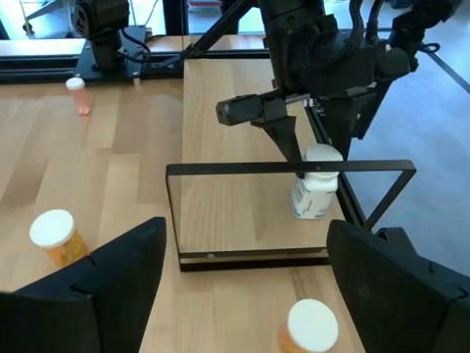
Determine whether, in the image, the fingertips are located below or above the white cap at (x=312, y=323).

Above.

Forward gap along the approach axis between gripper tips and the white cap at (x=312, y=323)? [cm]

About 12.6 cm.

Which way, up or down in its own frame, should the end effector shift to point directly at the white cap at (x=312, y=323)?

Down.

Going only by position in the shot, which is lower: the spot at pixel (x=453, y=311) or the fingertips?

The spot at pixel (x=453, y=311).

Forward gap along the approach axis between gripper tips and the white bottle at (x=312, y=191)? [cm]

About 21.9 cm.

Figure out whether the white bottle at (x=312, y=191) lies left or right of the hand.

Right.

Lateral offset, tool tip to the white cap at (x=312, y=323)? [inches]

2.9 in right.

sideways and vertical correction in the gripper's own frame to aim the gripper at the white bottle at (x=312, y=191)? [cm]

8.9 cm right and 7.3 cm down.

